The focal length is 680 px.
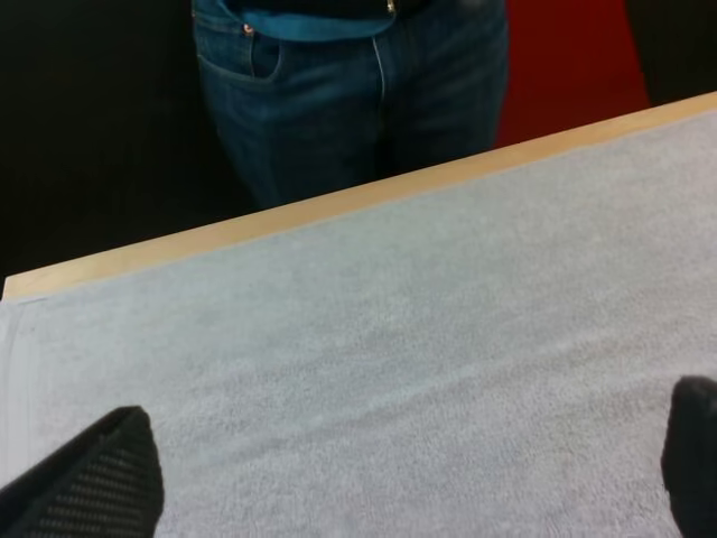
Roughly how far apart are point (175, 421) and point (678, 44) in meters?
0.891

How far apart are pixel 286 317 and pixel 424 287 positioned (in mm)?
118

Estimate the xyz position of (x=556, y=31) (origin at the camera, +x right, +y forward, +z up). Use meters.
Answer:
(0.249, 0.935, 0.339)

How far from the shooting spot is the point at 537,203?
2.077 ft

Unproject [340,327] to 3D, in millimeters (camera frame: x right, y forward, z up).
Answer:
(-27, 553, -38)

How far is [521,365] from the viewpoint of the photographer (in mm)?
506

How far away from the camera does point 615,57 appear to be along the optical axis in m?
0.985

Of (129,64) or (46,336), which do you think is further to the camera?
(129,64)

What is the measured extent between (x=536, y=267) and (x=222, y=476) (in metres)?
0.301

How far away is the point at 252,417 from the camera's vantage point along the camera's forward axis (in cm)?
50.1

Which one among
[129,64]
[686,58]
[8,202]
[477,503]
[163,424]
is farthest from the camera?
[686,58]

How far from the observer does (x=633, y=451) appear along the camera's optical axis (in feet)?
1.476

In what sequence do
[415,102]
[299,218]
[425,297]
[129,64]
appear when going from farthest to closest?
[129,64], [415,102], [299,218], [425,297]

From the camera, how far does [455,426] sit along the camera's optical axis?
0.477 metres

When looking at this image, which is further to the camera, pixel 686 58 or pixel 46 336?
pixel 686 58

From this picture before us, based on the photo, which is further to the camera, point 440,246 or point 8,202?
point 8,202

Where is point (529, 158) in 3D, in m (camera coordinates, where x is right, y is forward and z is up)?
(0.156, 0.682, 0.122)

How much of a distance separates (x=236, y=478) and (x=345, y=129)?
398 mm

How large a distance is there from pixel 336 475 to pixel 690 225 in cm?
37.0

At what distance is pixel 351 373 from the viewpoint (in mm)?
519

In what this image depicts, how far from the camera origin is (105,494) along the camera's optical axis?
0.082m

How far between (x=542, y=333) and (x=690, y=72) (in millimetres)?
708

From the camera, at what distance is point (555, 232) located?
0.603m
